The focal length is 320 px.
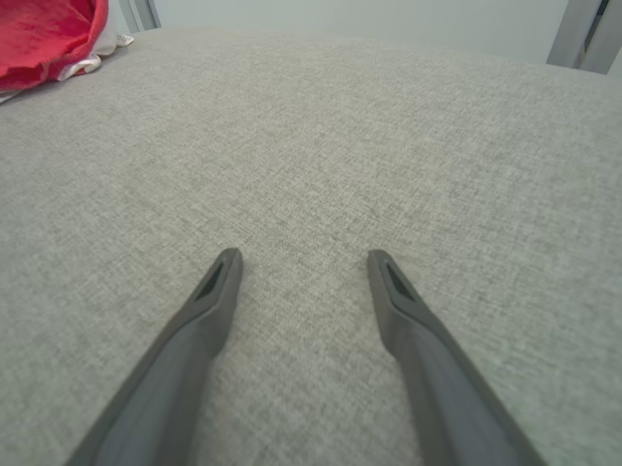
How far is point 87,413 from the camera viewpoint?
0.239 feet

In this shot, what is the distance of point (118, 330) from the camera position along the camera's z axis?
86 millimetres

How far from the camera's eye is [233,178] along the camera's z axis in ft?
0.411

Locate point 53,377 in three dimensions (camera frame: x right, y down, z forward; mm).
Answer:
(-68, 38, 79)

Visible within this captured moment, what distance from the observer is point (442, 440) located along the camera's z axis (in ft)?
0.199

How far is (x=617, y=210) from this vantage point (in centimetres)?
10.4

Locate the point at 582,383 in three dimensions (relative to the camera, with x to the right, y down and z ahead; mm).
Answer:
(59, 33, 70)

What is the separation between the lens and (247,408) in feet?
0.235

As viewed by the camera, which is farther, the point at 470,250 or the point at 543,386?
the point at 470,250

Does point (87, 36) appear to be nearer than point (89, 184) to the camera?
No

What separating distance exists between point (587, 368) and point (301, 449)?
65mm

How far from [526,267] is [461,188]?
0.035 meters

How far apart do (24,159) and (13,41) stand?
0.135 meters

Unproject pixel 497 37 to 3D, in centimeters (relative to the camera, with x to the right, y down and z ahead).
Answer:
(27.2, -28.5, 46.9)

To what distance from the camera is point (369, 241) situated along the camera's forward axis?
0.327ft

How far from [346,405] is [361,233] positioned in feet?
0.163

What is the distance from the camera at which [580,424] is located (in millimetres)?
65

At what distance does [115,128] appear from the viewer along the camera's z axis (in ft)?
0.538

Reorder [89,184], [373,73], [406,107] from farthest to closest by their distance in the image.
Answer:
[373,73]
[406,107]
[89,184]

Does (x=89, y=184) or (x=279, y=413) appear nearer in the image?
(x=279, y=413)

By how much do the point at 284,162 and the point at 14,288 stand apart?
4.13 inches

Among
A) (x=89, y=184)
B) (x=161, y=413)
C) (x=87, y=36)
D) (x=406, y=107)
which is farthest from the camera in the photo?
(x=87, y=36)

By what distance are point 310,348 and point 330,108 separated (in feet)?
0.401
